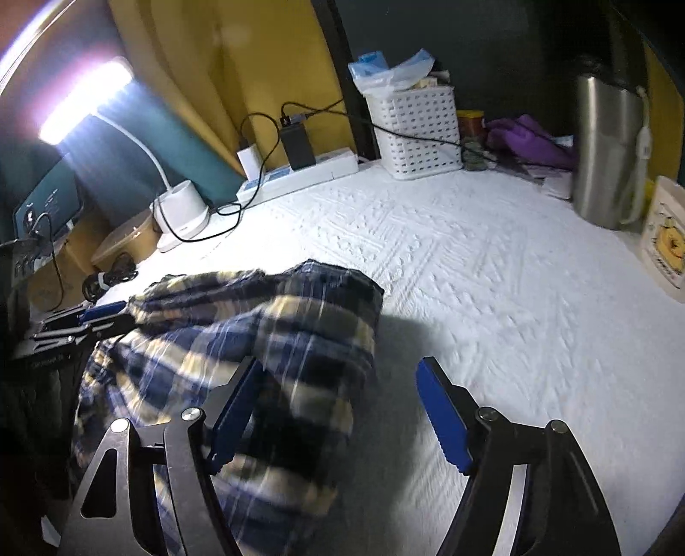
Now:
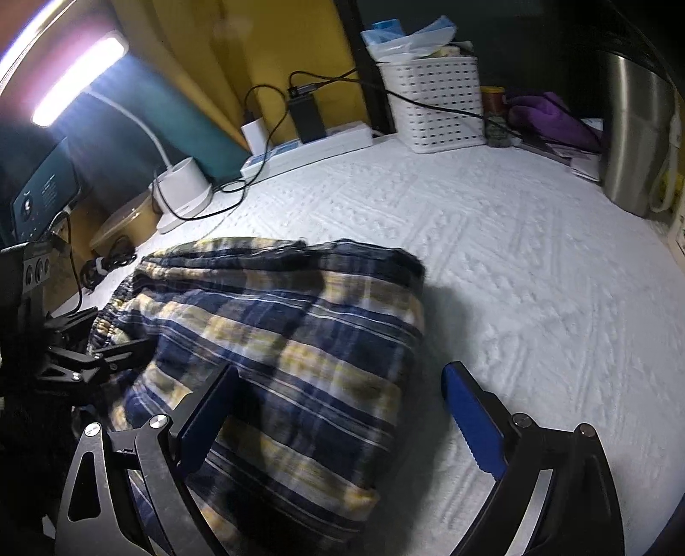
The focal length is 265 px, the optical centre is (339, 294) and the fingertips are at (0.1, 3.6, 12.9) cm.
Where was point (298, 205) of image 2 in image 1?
[288, 230]
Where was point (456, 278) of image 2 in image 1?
[424, 296]
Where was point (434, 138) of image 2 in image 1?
[413, 165]
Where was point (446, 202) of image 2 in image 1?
[420, 227]
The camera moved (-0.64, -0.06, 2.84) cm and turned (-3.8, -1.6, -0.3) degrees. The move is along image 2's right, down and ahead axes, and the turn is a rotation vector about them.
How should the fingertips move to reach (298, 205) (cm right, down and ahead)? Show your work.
In image 1: (288, 230)
Lens distortion: small
Corrected for the turn = (288, 230) rotated by (3.8, 1.6, 0.3) degrees = (295, 211)
Parallax in y = 211 - 205 = 6 px, too small to triangulate
Estimated depth ≈ 25.6 cm
Right of the camera ≈ -4.2 cm
Down from the camera ≈ -9.1 cm
Offset = (right, down, depth) - fingertips = (-4.2, -9.1, 25.6) - (0.1, 3.6, 12.9) = (-4.3, -12.7, 12.7) cm
Between the fingers? no
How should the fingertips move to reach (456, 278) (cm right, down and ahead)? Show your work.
In image 1: (424, 296)
Lens distortion: too large to triangulate
Estimated depth ≈ 14.7 cm
Right of the camera ≈ 7.0 cm
Down from the camera ≈ -0.9 cm
Offset = (right, down, depth) - fingertips = (7.0, -0.9, 14.7) - (0.1, 3.6, 12.9) = (6.9, -4.5, 1.8) cm
Between the fingers? no
